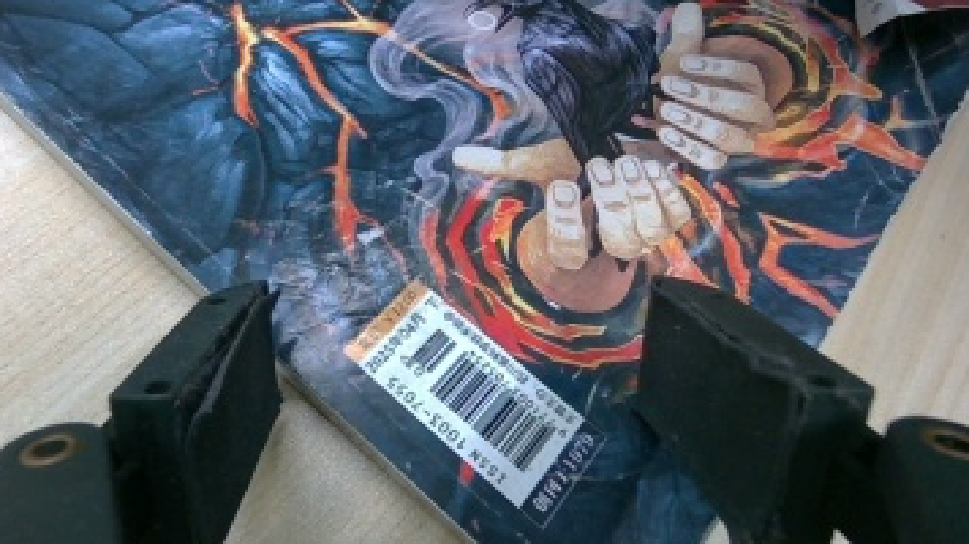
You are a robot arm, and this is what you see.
If you number the objects in this photo along a horizontal line so that the white barcode label located at (x=499, y=420) gets a larger number than the book located at (x=292, y=104), do you start counting from the right or left?
left
Sweeping the white barcode label located at (x=499, y=420) farther from the book located at (x=292, y=104): fingers go on which side of the white barcode label located at (x=499, y=420), left or right, in the camera view?
left
